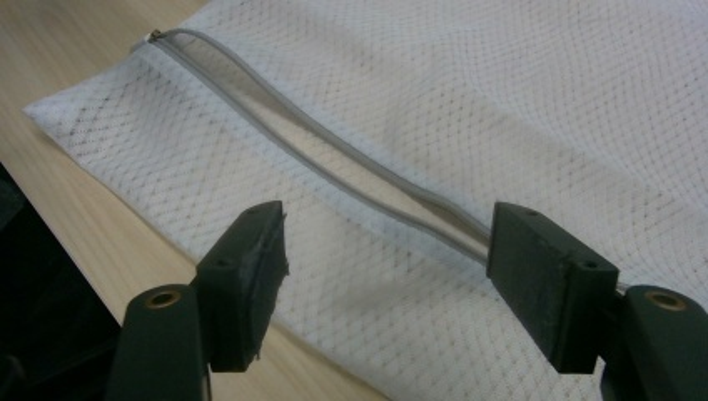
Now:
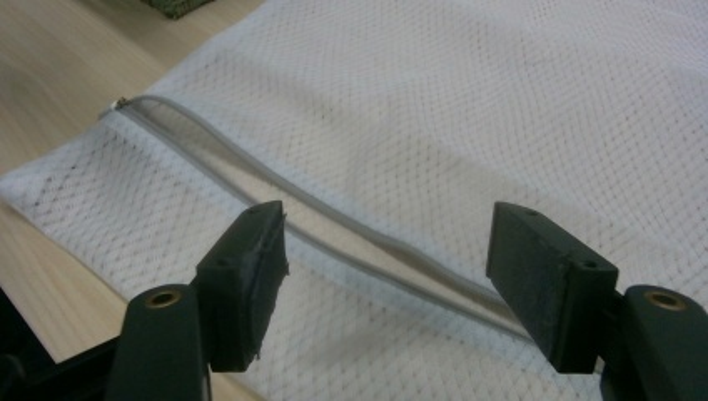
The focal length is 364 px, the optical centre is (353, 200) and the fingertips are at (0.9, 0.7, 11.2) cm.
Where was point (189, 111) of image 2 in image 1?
[225, 47]
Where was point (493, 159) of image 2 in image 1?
[538, 119]
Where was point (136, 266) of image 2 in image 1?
[171, 202]
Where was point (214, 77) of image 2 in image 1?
[250, 16]
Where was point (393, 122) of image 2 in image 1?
[436, 74]
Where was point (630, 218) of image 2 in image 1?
[680, 189]
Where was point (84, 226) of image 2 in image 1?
[118, 159]
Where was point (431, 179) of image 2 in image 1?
[473, 135]
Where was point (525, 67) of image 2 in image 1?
[578, 25]
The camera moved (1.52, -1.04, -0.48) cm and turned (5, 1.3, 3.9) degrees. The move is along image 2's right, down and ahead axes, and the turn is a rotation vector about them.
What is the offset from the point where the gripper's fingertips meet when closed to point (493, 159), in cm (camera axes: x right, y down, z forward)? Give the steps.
Match in image 1: (538, 119)
Lens distortion: small
Without the rotation = (538, 119) rotated by (-5, -1.3, -3.9) degrees = (520, 141)
Parallax in x = 520 − 493 = 27 px
Pixels from centre = 520 − 353 = 167 px
Depth = (focal length × move right − pixels from centre × move ahead) / parallax = (364 × 1.52 − 167 × (-0.48)) / 27 = (553.28 − (-80.16)) / 27 = 633.44 / 27 = 23.5 cm
Right of the camera = (x − centre x) × depth / focal length = (493 − 353) × 23.5 / 364 = 9.0 cm
Down from the camera = (y − centre y) × depth / focal length = (159 − 200) × 23.5 / 364 = -2.6 cm
From the fingertips = (right, down, depth) − fingertips = (9.0, -2.6, 23.5) − (0.9, 0.7, 11.2) = (8.1, -3.3, 12.3) cm
If I closed now, would that point be between the fingertips? no
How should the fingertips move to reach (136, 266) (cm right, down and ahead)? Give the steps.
Match in image 1: (171, 202)
Lens distortion: small
Without the rotation = (171, 202) rotated by (-5, -1.3, -3.9) degrees = (161, 247)
Parallax in x = 161 − 136 = 25 px
Pixels from centre = 161 − 353 = -192 px
Depth = (focal length × move right − pixels from centre × move ahead) / parallax = (364 × 1.52 − (-192) × (-0.48)) / 25 = (553.28 − 92.16) / 25 = 461.12 / 25 = 18.4 cm
Right of the camera = (x − centre x) × depth / focal length = (136 − 353) × 18.4 / 364 = -11.0 cm
Down from the camera = (y − centre y) × depth / focal length = (266 − 200) × 18.4 / 364 = 3.3 cm
From the fingertips = (right, down, depth) − fingertips = (-11.0, 3.3, 18.4) − (0.9, 0.7, 11.2) = (-11.9, 2.6, 7.2) cm
If I closed now, would that point be between the fingertips? no
